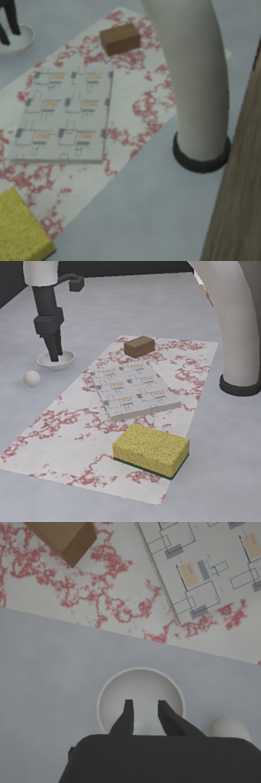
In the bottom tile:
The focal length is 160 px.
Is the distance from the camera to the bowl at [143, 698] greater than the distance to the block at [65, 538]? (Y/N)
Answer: Y
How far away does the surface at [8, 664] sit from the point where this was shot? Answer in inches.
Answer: 7.8 in, roughly.
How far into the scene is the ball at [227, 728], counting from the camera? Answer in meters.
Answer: About 0.172 m.
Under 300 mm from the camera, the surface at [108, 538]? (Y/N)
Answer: Y
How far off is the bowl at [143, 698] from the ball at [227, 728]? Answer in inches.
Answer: The distance is about 3.7 in.
